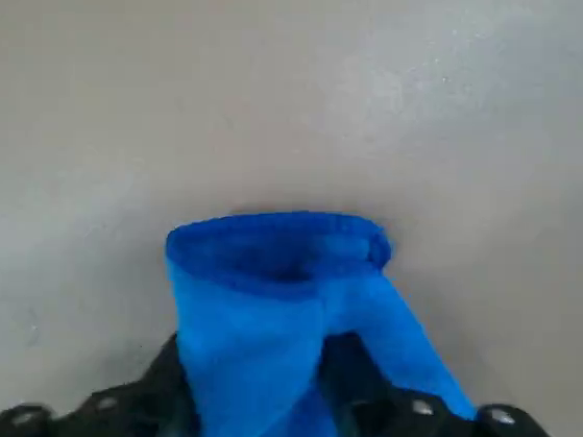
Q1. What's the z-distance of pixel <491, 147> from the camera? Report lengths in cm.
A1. 14.9 cm.

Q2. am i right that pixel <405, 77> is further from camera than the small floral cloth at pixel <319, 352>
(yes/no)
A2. I can't answer that: there isn't a small floral cloth in the photo.

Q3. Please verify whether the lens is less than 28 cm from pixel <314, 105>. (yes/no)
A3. yes

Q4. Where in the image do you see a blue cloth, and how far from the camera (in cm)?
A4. <256, 350>, 12.0 cm

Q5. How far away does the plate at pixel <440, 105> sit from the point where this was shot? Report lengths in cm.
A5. I can't see the plate here.

